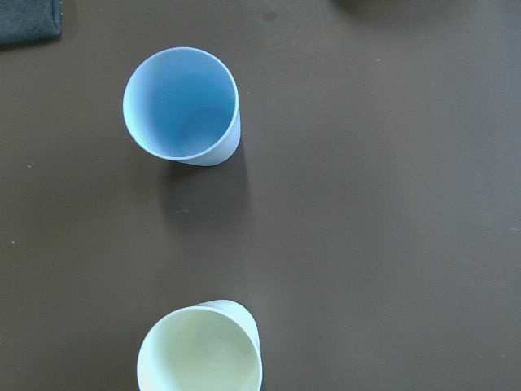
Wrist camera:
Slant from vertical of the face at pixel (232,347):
81 deg
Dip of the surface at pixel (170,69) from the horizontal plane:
80 deg
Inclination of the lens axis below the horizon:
82 deg
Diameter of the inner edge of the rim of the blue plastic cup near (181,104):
7.2cm
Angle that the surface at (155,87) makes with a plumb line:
9 deg
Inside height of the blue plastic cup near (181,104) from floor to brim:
8.1cm
